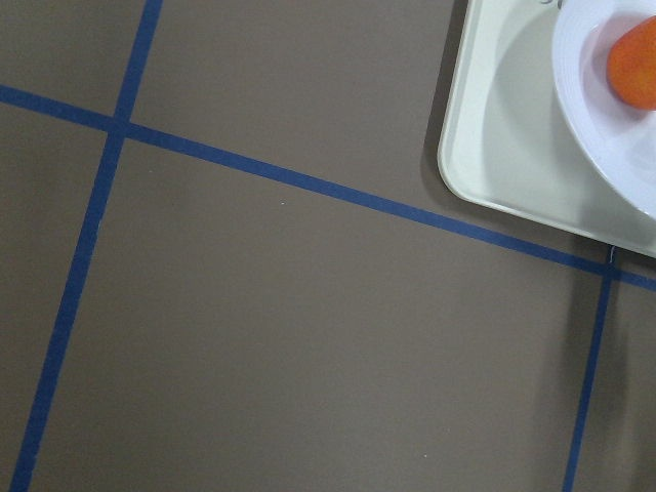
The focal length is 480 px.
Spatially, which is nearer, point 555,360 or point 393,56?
point 393,56

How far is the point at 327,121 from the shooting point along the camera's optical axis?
13.33 inches

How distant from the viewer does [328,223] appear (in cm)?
33.8

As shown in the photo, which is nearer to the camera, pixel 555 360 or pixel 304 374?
pixel 304 374

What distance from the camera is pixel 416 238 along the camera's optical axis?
0.356m

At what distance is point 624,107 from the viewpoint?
0.409 meters

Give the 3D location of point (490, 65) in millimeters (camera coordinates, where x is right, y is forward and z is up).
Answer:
(127, 373, 144)

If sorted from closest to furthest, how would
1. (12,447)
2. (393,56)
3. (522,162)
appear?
(12,447)
(393,56)
(522,162)

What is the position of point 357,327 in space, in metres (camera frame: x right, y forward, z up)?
(0.021, 0.342, -0.056)

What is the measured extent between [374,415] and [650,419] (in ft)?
0.854

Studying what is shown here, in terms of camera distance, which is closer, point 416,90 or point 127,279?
point 127,279

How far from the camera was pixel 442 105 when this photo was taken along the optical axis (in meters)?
0.363

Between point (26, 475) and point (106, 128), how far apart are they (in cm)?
21.5

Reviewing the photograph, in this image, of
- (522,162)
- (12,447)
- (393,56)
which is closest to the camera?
(12,447)

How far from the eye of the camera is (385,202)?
0.350 meters

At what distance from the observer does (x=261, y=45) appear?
32.6 centimetres

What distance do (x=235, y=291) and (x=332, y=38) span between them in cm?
19.2

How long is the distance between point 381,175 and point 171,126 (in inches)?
5.85

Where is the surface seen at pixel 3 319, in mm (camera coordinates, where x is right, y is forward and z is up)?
(-192, 281, -42)

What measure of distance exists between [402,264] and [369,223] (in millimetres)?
40

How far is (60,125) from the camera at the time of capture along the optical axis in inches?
11.45

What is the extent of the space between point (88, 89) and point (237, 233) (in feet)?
0.416

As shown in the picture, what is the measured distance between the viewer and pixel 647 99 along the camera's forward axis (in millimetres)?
390
